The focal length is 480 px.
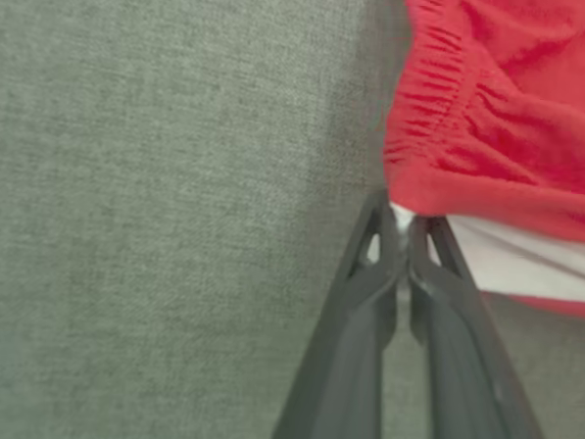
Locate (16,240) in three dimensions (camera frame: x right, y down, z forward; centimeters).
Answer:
(-5.6, 0.4, 10.9)

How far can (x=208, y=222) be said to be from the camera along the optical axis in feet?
0.392

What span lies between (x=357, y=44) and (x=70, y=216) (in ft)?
0.280

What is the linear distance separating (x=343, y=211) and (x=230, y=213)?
29 millimetres

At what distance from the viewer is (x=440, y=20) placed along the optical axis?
0.442ft

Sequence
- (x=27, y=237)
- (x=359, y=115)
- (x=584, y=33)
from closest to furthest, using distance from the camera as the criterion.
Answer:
(x=27, y=237)
(x=359, y=115)
(x=584, y=33)

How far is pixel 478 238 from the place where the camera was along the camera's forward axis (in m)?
0.122

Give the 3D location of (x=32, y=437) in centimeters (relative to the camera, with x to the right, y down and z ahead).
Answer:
(-5.0, 4.3, 10.6)

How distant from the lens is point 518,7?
143 mm

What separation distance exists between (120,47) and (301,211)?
58 mm

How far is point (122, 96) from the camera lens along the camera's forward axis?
11.7cm

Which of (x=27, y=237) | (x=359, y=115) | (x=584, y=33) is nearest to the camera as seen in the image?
(x=27, y=237)

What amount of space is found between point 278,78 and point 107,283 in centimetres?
6.4

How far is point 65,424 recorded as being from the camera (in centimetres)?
10.7

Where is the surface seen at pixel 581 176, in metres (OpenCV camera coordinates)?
(0.091, -0.013, 0.136)

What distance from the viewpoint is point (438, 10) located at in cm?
13.6

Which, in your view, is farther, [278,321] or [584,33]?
[584,33]

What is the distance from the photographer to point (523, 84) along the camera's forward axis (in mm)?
145

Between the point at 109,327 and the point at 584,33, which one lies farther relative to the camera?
the point at 584,33

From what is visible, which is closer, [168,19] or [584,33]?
[168,19]

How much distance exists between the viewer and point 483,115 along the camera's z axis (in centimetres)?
12.9

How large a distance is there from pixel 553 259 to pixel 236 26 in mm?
108

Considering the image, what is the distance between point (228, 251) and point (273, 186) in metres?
0.020
